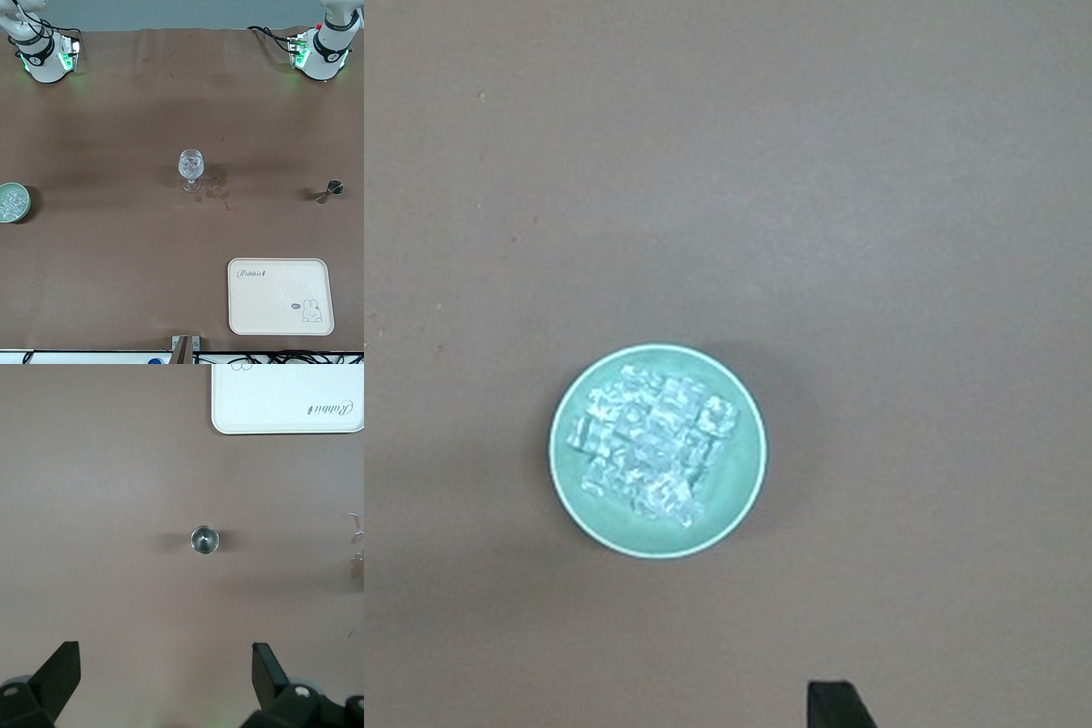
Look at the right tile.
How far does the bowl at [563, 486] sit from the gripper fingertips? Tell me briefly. Distance from the fingertips to the bowl at [563, 486]: 15.9 inches.
